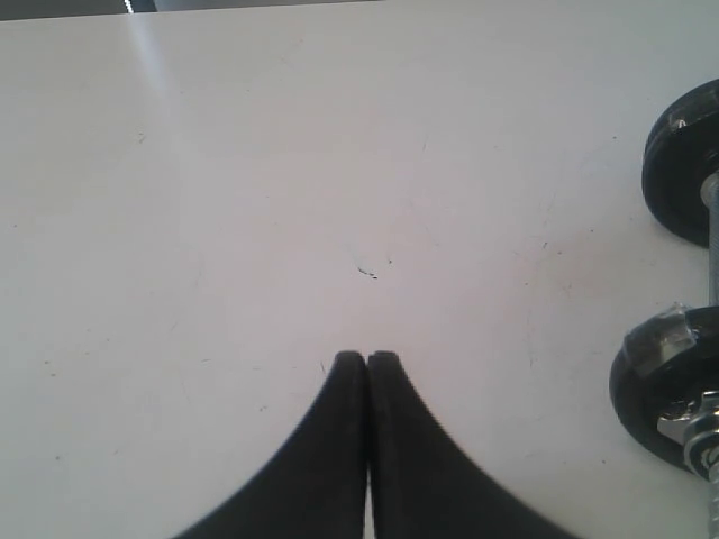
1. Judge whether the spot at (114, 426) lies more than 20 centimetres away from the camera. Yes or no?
Yes
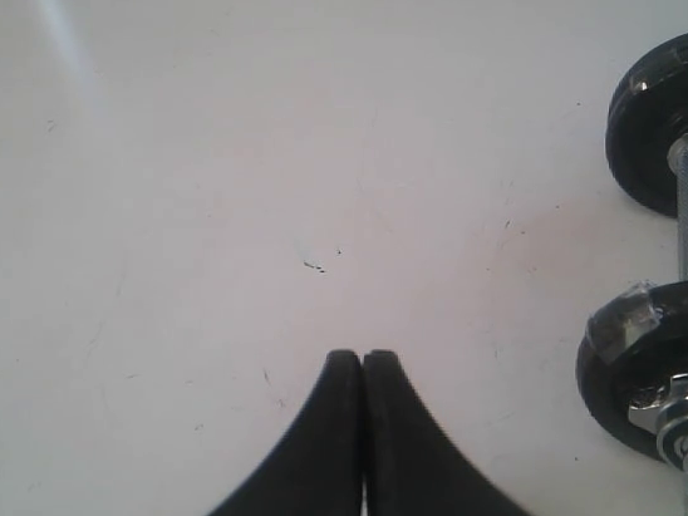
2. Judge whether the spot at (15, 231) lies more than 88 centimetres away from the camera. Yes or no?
No
